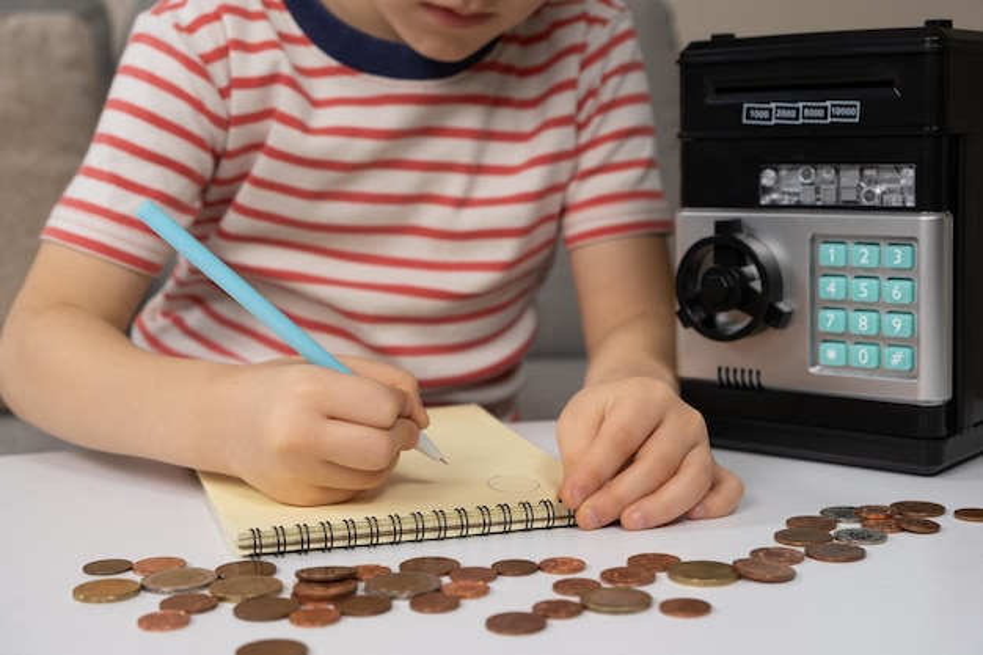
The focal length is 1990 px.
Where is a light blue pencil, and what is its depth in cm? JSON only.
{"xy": [250, 300], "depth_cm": 68.1}
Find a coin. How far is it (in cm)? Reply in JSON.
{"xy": [402, 585], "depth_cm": 59.1}
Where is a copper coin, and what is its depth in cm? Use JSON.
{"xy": [244, 588], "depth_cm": 59.0}
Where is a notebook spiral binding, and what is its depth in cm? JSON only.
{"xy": [409, 528], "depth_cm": 64.3}
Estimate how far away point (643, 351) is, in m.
0.85
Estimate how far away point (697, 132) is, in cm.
78.8
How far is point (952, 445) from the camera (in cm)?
74.0
